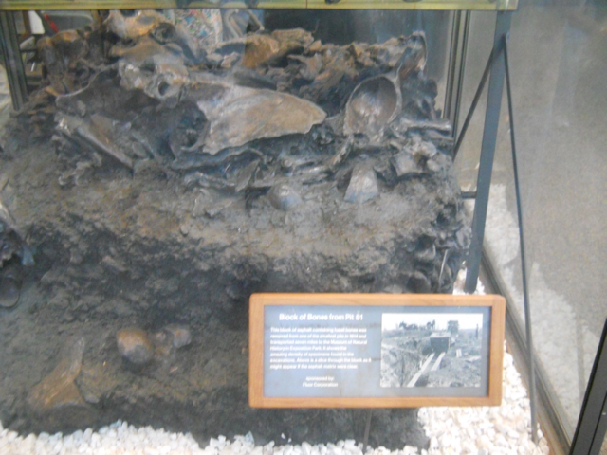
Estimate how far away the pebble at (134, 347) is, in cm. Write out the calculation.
Opposite edges: (134, 328), (134, 365)
Actual size ≈ 9.5 cm
Size in the image = 365 − 328 = 37 px
Focal length ≈ 650 px
Depth = focal length × actual size / size in the image = 650 × 9.5 / 37 = 166.9 cm
